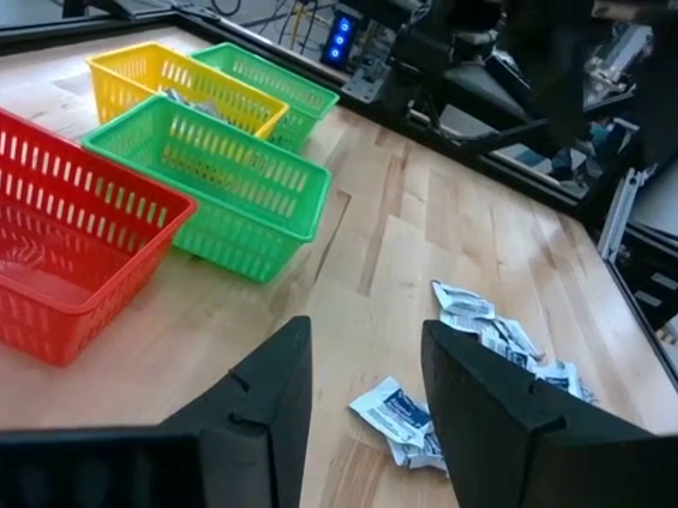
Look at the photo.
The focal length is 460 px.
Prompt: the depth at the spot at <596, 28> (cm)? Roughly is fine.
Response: 23 centimetres

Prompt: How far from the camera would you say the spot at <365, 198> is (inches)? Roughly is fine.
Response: 20 inches

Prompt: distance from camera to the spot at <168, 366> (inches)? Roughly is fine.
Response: 10 inches

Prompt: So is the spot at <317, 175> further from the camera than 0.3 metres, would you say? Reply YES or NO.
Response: YES

